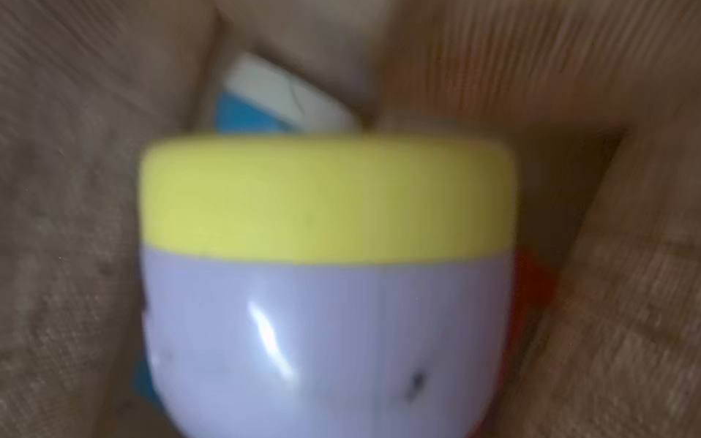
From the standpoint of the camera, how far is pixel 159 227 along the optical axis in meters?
0.062

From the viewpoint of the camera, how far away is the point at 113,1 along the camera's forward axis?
0.110 metres

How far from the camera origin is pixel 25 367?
11.6cm

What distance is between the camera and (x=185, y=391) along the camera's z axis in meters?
0.059

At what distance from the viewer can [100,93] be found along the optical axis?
11.5cm

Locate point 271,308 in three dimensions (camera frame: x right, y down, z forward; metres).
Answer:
(-0.009, 0.010, 0.055)

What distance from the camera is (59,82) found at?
0.330ft

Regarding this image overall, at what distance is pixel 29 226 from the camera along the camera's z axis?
103 millimetres

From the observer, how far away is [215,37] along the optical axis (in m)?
0.162

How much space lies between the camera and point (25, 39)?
3.50 inches

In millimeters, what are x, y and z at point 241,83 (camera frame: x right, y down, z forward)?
(-35, -38, 159)
